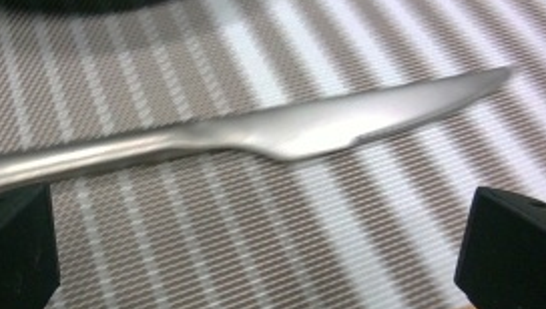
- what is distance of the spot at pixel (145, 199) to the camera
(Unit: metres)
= 0.126
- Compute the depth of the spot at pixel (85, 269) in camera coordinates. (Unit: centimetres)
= 11.1
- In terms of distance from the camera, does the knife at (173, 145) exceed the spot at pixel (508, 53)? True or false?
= False.
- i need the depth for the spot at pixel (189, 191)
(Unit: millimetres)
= 129
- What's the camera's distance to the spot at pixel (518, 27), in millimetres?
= 195
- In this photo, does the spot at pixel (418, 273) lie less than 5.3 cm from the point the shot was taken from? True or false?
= False.
